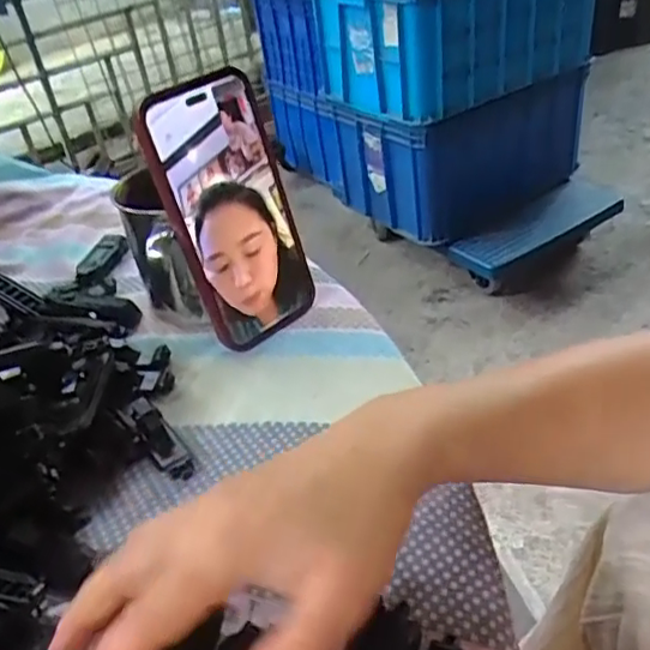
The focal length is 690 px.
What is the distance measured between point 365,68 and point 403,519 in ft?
5.141

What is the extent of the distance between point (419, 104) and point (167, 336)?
1366 millimetres

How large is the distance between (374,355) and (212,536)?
0.678ft

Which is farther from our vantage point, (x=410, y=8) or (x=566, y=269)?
(x=566, y=269)

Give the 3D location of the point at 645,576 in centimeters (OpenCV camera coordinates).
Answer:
(15.7, 12.3, 33.9)

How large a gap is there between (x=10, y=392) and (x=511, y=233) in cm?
167.6

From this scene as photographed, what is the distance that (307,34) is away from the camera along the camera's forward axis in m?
2.151

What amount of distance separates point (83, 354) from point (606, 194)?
6.459 ft

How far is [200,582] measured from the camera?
0.230m

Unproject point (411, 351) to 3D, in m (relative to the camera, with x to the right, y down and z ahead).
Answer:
(0.219, 0.068, 1.741)

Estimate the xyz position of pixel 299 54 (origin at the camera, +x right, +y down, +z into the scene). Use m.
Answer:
(-0.085, -0.888, 2.268)

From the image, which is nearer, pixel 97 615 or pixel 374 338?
pixel 97 615

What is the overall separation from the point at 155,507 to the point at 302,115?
222.9 cm

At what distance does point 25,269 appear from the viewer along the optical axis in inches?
21.89

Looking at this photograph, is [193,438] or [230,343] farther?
[230,343]

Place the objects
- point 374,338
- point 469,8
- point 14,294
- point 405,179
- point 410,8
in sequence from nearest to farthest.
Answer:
point 374,338, point 14,294, point 469,8, point 410,8, point 405,179

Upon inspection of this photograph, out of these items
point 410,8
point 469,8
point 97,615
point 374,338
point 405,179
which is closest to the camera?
point 97,615

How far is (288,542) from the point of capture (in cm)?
23.0

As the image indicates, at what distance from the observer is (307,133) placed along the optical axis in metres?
2.450

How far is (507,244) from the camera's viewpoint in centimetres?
180.7

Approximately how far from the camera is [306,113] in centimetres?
237.0

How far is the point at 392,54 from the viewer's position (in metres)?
1.558

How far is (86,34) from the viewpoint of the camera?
2.554m
